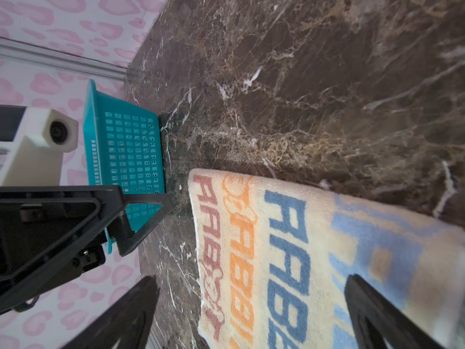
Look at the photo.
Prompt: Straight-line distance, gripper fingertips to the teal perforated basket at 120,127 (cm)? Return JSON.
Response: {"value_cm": 34}

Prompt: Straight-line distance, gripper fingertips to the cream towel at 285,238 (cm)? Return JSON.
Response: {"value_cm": 7}

